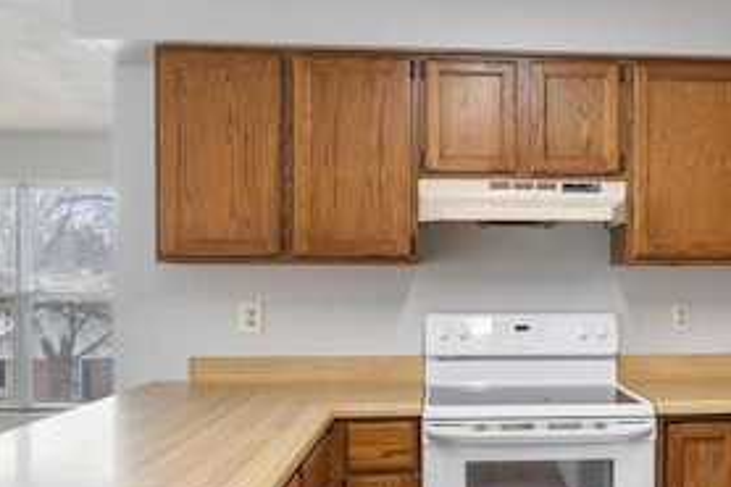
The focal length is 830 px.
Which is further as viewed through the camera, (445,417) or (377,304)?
(377,304)

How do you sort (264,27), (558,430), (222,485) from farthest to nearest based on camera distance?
(264,27) → (558,430) → (222,485)

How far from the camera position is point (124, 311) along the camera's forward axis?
333 centimetres

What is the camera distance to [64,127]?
22.9 ft

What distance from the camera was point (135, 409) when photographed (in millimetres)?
2620

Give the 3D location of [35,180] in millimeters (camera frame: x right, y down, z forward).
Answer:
(-2483, -470, 7088)

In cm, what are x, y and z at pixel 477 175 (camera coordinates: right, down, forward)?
(41, -24, 292)

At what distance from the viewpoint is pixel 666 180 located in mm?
2853

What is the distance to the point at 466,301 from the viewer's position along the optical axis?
320 cm

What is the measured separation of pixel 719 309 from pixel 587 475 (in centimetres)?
104

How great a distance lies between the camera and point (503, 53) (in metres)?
2.94

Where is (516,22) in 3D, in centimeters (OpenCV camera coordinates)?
(55, -78, 293)

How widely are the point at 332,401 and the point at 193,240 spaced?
0.75 metres

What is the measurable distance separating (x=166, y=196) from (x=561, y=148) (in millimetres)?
1374

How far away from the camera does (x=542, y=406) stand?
2.55 m

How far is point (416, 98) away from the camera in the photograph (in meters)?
2.95

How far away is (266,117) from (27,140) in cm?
468

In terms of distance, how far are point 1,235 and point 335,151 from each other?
4.98 meters

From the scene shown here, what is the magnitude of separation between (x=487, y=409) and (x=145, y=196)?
5.16 ft

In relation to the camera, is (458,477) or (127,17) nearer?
(458,477)

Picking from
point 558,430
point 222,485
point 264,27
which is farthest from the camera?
point 264,27

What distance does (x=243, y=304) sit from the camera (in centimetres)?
330

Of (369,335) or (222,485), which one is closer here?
(222,485)
